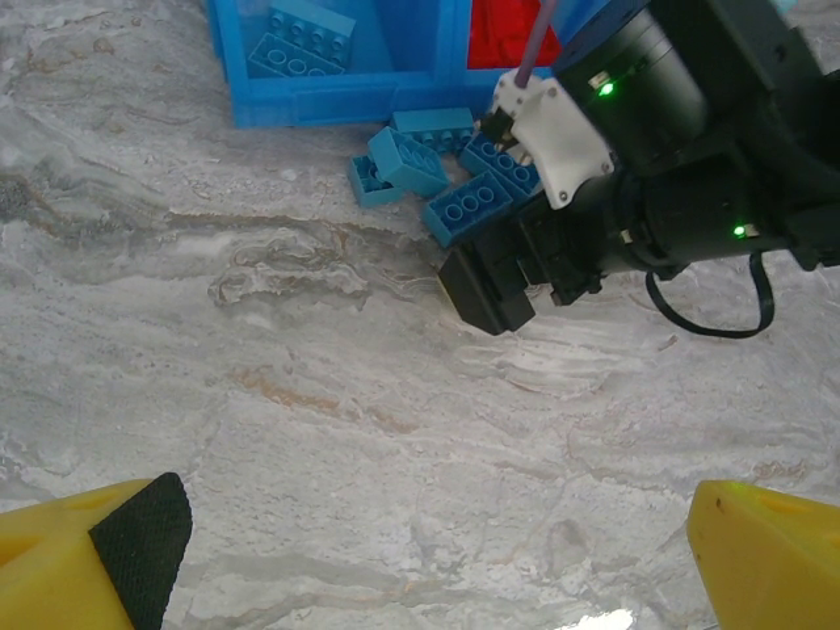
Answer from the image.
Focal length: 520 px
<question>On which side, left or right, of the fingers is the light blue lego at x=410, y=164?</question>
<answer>left</answer>
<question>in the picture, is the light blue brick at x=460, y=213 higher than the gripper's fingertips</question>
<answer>yes</answer>
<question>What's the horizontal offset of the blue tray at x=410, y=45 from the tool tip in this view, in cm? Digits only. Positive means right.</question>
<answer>-1.8</answer>
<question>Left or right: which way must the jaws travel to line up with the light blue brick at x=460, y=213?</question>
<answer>right</answer>
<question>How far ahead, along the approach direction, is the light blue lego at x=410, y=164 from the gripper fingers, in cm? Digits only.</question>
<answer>29.9</answer>
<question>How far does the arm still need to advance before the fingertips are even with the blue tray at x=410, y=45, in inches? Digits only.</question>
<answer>14.7</answer>
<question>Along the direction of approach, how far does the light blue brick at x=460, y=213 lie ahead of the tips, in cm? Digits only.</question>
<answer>30.6</answer>
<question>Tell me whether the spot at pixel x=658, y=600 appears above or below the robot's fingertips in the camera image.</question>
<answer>below</answer>
